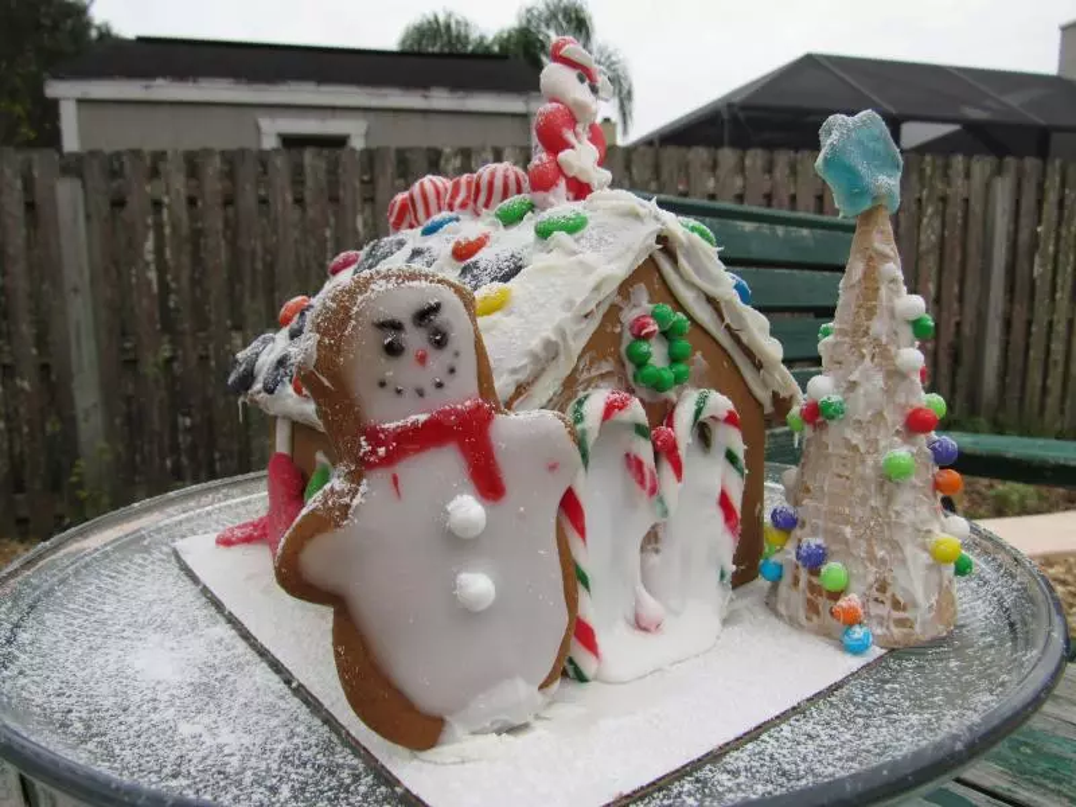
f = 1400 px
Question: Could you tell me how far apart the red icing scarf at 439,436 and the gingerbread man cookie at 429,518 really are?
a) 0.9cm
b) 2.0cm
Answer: b)

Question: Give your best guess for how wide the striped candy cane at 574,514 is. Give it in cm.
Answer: 2.6cm

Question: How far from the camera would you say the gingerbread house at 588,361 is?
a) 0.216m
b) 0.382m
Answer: b)

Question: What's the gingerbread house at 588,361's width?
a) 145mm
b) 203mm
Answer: a)

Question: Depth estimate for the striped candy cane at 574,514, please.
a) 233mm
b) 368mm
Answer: b)

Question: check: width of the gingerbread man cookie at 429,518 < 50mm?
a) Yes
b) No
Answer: b)

